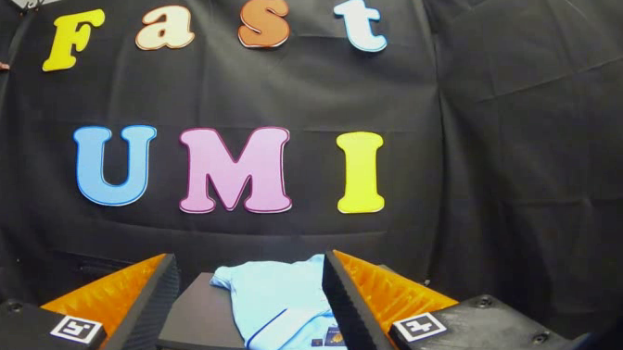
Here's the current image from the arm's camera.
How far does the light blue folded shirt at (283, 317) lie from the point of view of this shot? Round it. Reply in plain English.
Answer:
It's about 38 centimeters away.
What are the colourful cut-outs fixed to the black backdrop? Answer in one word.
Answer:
Letters
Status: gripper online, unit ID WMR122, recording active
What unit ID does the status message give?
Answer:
WMR122
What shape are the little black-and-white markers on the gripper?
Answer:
Roughly square
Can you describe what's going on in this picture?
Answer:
Two orange and black gripper fingers reach in from the bottom, with a light blue cloth item lying on a dark surface between them. Behind it hangs a black fabric backdrop with colourful letters spelling "Fast UMI".
